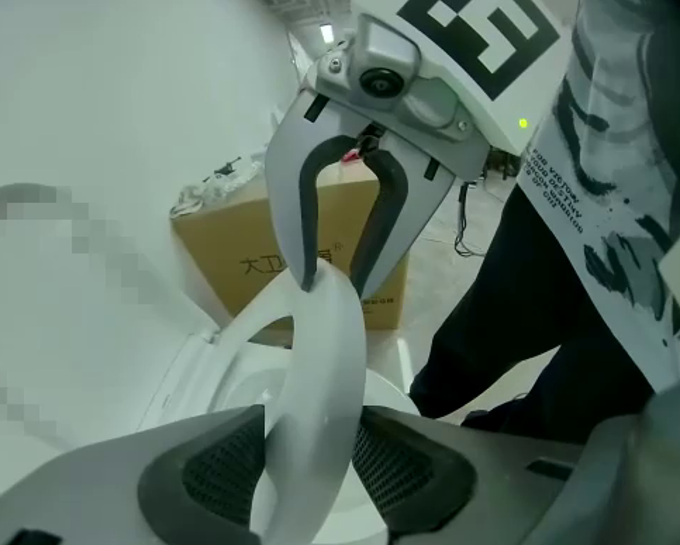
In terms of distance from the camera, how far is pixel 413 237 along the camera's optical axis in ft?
0.42

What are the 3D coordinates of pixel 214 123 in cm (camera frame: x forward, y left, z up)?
(88.0, 60.1, 79.0)

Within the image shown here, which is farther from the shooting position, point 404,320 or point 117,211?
point 404,320

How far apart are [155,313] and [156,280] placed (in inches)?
2.92

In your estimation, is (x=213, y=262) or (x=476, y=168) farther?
(x=213, y=262)

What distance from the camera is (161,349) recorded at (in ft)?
1.12

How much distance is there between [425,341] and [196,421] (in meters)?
0.98

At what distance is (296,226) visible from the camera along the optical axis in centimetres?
11.9

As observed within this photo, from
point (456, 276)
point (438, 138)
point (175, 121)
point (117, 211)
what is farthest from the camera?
point (456, 276)

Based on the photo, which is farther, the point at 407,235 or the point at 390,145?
the point at 407,235

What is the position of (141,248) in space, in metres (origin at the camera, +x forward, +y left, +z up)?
(0.498, 0.606, 0.097)

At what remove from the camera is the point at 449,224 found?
157.7cm

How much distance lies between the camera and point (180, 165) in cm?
67.0

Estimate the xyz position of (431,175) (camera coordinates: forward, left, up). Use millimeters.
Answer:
(117, -53, 56)

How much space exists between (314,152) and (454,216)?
1867mm

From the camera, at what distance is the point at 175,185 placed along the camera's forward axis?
64.5 cm

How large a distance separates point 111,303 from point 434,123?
50.6 centimetres

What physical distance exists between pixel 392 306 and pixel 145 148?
3.536ft

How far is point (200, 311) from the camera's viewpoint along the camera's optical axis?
1.358 feet

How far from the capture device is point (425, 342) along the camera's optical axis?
2.928ft

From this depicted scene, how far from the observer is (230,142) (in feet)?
3.35

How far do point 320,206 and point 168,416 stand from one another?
0.62m

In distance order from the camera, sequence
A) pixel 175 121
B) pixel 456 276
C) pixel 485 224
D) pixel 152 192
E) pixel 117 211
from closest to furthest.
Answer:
pixel 117 211 < pixel 152 192 < pixel 175 121 < pixel 456 276 < pixel 485 224
